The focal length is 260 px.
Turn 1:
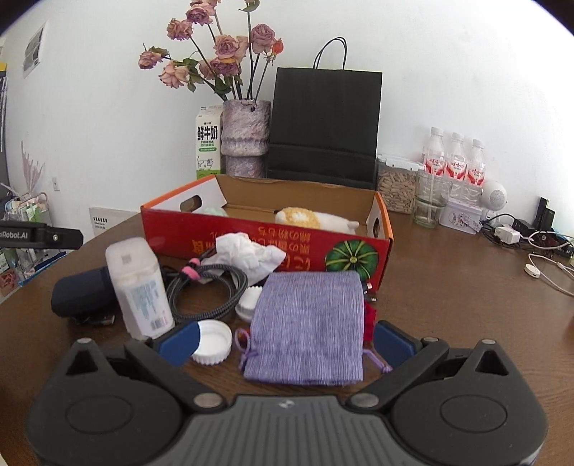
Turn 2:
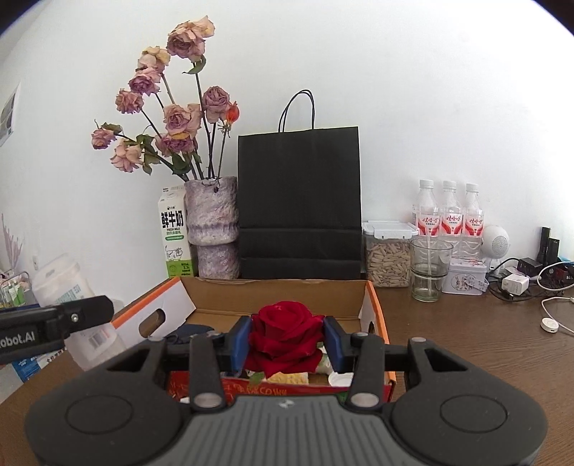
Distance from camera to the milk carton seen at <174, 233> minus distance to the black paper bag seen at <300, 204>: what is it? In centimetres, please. About 9.4 centimetres further away.
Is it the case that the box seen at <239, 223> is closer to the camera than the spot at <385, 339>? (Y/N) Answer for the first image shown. N
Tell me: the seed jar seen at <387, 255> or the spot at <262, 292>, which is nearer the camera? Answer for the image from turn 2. The spot at <262, 292> is the nearer one.
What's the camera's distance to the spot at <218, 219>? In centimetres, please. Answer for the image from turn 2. Close to 56.1 centimetres.
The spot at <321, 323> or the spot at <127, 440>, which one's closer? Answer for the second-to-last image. It looks like the spot at <127, 440> is nearer.
